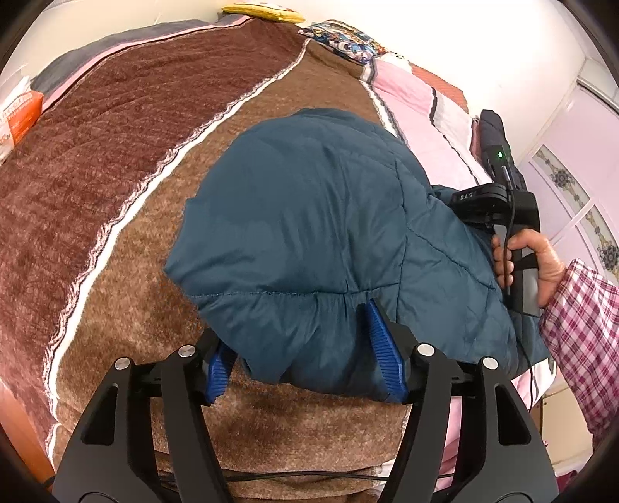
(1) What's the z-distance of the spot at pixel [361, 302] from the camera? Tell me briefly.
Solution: Looks like 12.2 cm.
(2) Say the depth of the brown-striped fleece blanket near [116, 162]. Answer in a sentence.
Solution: It's roughly 17.0 cm from the lens.
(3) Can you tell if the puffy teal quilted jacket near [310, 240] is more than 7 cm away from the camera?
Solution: Yes
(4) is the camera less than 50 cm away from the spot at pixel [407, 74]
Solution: No
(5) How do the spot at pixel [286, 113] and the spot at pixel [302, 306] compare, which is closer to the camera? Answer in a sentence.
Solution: The closer one is the spot at pixel [302, 306].
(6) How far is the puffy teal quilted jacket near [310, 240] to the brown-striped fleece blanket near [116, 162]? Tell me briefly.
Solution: Somewhere around 21.9 cm.
